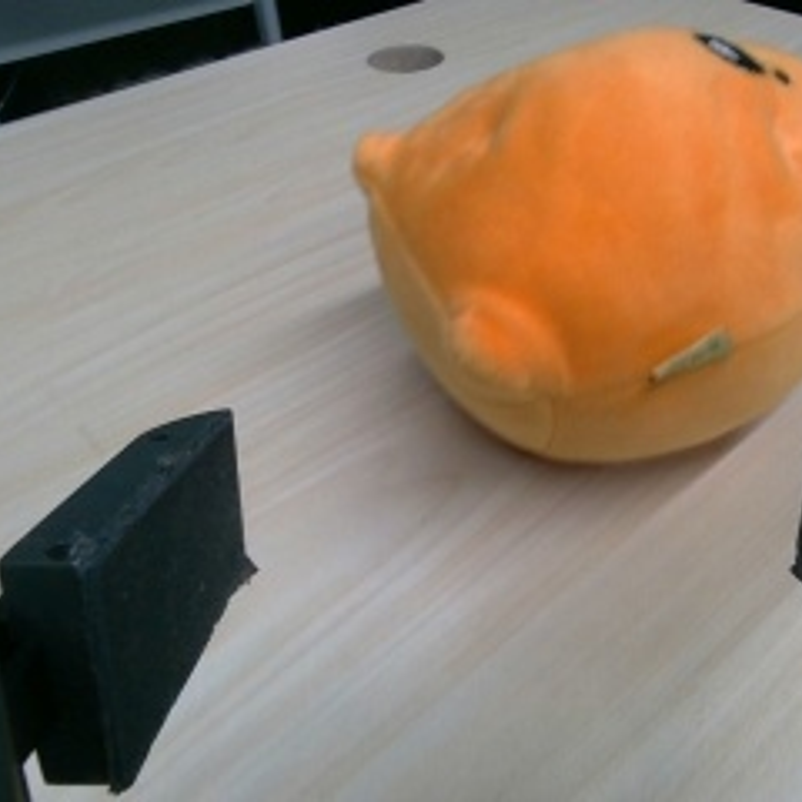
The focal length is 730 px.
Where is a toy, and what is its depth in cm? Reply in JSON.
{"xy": [626, 235], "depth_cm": 16.0}
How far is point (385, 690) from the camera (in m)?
0.176
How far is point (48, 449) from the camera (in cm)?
23.5
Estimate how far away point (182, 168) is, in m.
0.369
